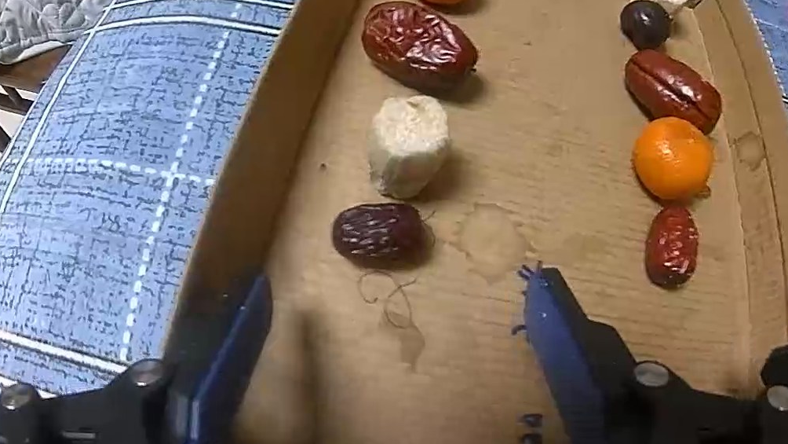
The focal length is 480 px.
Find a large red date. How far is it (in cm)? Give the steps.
Location: (418, 45)
Edge pixels: (364, 16), (467, 76)
Size in pixels = sqrt((467 - 364)**2 + (76 - 16)**2) = 119 px
True size ~ 4.3 cm
Depth = focal length * true size / size in pixels = 480 * 4.3 / 119 = 17.3 cm
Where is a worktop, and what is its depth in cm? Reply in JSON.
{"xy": [107, 97], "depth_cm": 16.0}
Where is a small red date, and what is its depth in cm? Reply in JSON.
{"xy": [672, 246], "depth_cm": 14.3}
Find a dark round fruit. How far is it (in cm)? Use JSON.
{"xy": [646, 23], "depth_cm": 20.1}
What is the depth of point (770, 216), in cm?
15.7
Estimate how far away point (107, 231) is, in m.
0.135
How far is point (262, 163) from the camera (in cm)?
14.1
